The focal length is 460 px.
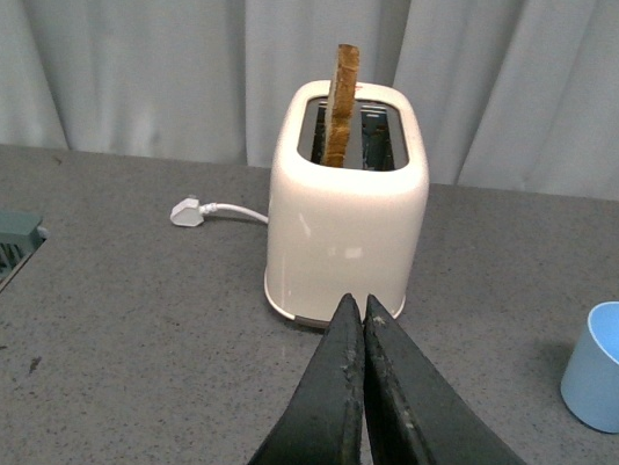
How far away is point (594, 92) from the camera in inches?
22.32

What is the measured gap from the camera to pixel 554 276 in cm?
52.1

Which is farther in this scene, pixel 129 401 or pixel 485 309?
pixel 485 309

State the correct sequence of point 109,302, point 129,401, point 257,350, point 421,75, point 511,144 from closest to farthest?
point 129,401, point 257,350, point 109,302, point 421,75, point 511,144

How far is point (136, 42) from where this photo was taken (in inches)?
23.13

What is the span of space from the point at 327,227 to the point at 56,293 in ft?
0.941

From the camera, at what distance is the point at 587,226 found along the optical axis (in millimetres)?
607

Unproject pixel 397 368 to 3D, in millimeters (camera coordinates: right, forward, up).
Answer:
(14, 75, -22)

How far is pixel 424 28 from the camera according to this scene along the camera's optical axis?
0.525 m

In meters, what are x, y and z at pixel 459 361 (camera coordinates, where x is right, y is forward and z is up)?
(0.136, 0.419, -0.117)

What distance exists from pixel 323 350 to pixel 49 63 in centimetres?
69.2

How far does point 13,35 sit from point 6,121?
0.459 feet

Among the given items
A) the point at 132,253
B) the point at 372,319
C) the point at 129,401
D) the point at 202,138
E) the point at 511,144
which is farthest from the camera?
the point at 202,138

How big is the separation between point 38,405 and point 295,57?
454mm

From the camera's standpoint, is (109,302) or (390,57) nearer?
(109,302)

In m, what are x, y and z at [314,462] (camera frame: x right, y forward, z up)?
(0.001, 0.059, -0.029)

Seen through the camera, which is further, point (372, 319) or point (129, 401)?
point (129, 401)

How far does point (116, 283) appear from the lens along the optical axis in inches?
18.46

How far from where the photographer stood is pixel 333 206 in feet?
1.137

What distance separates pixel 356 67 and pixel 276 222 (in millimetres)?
133

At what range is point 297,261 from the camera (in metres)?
0.381

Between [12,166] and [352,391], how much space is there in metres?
0.720

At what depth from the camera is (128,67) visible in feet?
2.005
